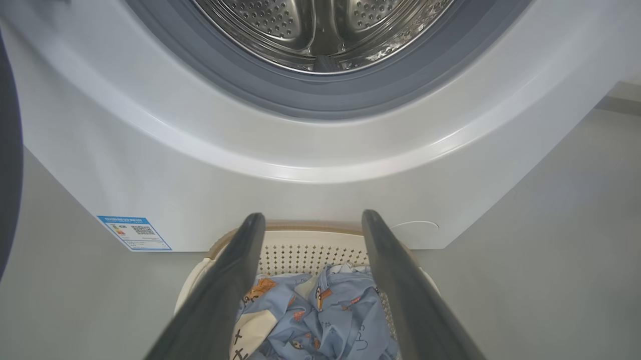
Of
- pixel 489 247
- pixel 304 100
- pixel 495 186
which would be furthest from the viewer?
pixel 489 247

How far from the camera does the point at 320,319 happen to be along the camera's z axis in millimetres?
333

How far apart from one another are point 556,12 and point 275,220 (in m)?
0.373

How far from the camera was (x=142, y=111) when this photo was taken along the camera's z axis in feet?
0.746

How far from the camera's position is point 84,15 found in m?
0.171

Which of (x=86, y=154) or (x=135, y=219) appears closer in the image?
(x=86, y=154)

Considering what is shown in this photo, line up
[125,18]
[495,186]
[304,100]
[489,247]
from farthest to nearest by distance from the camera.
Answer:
[489,247] → [495,186] → [304,100] → [125,18]

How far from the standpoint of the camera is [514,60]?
221 millimetres

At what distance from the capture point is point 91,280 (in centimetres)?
40.2

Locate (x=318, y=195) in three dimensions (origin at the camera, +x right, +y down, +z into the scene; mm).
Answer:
(1, 32, 323)

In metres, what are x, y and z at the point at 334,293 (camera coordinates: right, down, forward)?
(0.024, 0.184, 0.368)

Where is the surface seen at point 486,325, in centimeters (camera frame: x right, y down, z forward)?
(29.7, 27.4, 41.9)

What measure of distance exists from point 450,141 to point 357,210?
15.4 centimetres

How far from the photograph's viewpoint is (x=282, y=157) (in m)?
0.290

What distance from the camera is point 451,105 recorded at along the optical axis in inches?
10.05

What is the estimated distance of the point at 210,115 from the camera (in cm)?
24.3

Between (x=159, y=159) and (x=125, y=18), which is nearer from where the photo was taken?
(x=125, y=18)

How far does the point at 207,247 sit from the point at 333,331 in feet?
0.797

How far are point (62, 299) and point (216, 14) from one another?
494 millimetres

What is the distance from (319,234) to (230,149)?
0.174 meters

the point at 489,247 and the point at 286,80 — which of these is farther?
the point at 489,247

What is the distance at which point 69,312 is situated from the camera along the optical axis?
0.364 metres

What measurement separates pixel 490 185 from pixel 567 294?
1.264 ft
